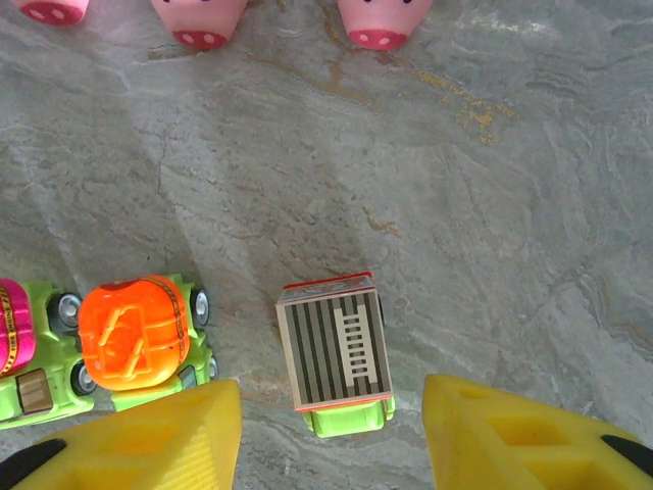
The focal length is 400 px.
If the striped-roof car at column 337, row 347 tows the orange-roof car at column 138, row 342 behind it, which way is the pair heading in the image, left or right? right
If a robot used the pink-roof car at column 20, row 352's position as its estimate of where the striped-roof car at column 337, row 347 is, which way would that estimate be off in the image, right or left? left
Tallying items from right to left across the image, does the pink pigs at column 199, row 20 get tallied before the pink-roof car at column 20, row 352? yes
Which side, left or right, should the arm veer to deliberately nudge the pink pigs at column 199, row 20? left
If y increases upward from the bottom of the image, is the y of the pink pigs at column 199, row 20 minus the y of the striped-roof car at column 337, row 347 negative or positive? positive
